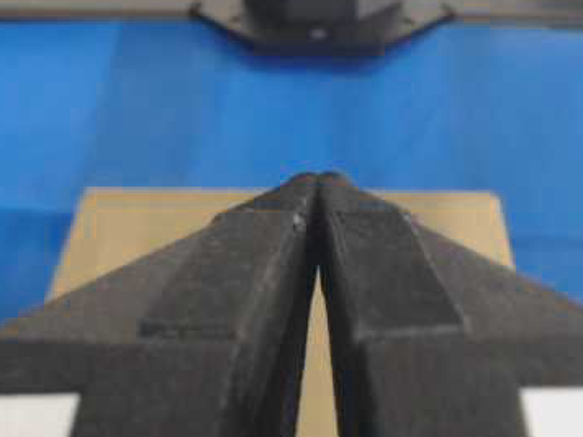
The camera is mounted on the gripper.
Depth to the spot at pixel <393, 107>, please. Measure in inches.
It's about 27.8 inches away.
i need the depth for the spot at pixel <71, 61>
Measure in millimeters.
Around 767 millimeters.
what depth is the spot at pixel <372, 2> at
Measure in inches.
Close to 29.5 inches.
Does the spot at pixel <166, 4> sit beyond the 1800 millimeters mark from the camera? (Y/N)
N
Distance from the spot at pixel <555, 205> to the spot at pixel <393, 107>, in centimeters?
roughly 14.6 centimeters
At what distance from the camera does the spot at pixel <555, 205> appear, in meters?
Around 0.611 meters.
